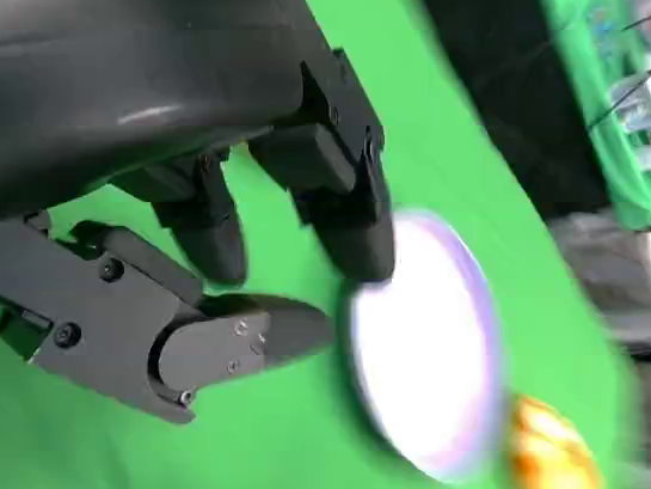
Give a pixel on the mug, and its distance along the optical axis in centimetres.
not visible
Find the blurred plate and give the pixel.
424,348
I'd like the distance from the camera to point 519,188. Report lengths in centimetres. Round it. Leave out the unit.
65
Which of point 404,101 and point 509,71 is at the front, depth-wise?
point 404,101
